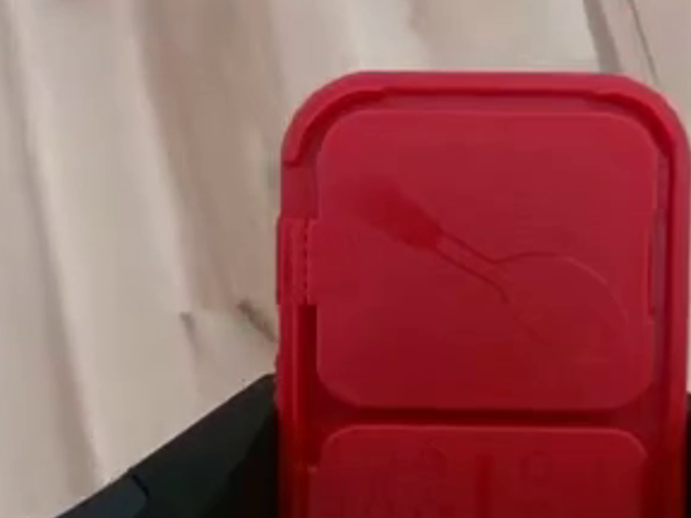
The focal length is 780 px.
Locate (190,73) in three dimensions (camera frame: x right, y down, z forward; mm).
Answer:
(-60, -73, 312)

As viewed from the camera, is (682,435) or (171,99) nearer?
(682,435)

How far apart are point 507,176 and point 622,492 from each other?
38mm

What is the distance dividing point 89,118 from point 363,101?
0.252m

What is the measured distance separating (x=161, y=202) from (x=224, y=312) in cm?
5.0

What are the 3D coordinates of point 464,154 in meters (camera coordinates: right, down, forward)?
(0.013, -0.011, 0.085)

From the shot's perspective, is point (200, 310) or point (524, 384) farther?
point (200, 310)

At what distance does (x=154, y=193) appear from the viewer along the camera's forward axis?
30.9 cm

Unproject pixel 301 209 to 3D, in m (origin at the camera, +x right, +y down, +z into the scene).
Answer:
(-0.005, -0.005, 0.089)

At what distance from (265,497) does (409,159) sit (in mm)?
40

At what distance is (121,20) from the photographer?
1.044 ft

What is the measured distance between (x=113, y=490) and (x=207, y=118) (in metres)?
0.251

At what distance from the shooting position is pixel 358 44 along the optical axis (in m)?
0.305

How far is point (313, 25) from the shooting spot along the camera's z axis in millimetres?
308

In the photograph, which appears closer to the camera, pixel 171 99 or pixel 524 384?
pixel 524 384

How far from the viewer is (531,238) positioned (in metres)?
0.085

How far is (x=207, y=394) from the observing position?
0.980 feet

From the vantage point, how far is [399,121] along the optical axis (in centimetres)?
8.6

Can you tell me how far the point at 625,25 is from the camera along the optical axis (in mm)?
292

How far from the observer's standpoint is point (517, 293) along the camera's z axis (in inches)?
3.34
